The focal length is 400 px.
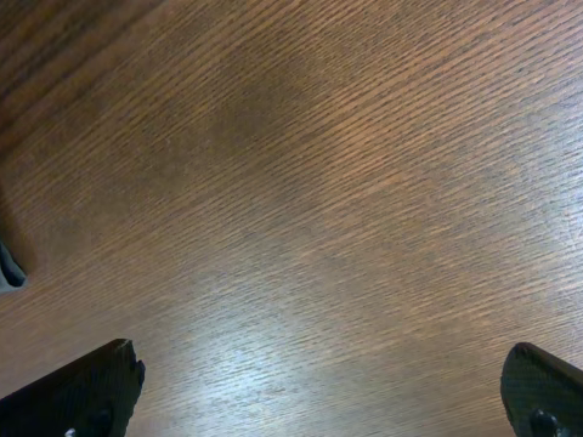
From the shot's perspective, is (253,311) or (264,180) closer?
(264,180)

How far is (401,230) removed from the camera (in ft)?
0.56

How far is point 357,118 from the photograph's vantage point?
0.16 meters

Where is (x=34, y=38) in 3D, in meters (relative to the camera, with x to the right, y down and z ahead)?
(-0.115, -0.081, 0.184)

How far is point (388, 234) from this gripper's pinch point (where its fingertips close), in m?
0.09

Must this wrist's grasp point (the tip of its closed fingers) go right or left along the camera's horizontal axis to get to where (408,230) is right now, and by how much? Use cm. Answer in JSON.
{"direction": "right", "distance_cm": 4.5}

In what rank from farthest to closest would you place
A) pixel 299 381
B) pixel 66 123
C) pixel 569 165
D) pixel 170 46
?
pixel 299 381, pixel 66 123, pixel 170 46, pixel 569 165

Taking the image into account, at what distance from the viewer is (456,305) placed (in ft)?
0.58

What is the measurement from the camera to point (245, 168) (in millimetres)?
180

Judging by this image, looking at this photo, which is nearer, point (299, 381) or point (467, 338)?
point (467, 338)

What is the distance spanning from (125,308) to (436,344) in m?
0.17

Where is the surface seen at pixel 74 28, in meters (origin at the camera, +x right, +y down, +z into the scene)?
(-0.094, -0.083, 0.177)

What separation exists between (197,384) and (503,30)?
24.1 centimetres

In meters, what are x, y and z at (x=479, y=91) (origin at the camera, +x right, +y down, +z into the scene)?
(0.071, -0.048, 0.142)

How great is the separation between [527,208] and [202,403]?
0.22 m

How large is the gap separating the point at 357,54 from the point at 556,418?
13.1cm

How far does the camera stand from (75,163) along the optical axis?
0.20m

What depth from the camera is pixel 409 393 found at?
0.20 m

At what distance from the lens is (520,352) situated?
0.09 m

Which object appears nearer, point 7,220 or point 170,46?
point 170,46

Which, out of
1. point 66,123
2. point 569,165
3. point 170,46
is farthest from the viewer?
point 66,123

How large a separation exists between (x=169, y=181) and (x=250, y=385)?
0.416ft

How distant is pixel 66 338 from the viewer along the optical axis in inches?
10.20

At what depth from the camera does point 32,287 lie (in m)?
0.25

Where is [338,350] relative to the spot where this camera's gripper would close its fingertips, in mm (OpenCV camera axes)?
(18, 35, 111)

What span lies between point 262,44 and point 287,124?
1.29 inches

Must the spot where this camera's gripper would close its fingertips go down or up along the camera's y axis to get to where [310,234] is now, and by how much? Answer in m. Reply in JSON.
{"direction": "up", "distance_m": 0.027}
